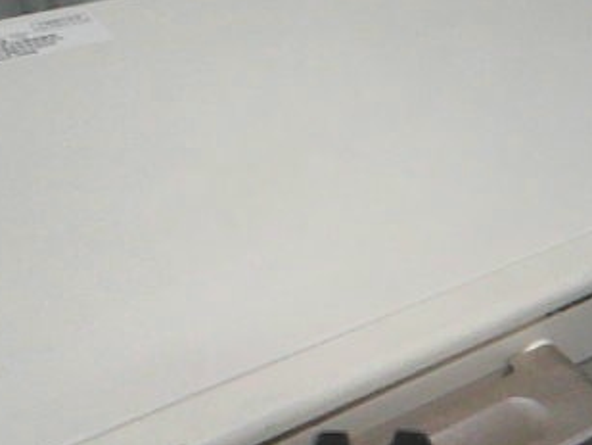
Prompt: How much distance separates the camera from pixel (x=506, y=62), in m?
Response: Pixel (x=506, y=62) sits about 0.282 meters away.

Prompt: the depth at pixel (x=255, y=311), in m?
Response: That's 0.193 meters.

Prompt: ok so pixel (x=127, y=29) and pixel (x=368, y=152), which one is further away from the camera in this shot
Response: Pixel (x=127, y=29) is farther.

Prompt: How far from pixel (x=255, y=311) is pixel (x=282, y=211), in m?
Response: They're about 0.035 meters apart.

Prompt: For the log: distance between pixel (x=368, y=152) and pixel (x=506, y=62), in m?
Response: Straight line: 0.068 meters.

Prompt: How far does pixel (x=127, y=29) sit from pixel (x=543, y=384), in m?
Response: That's roughly 0.172 meters.

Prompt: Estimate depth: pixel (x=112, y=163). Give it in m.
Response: 0.237 meters or so.

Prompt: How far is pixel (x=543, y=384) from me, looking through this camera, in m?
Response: Around 0.196 meters.

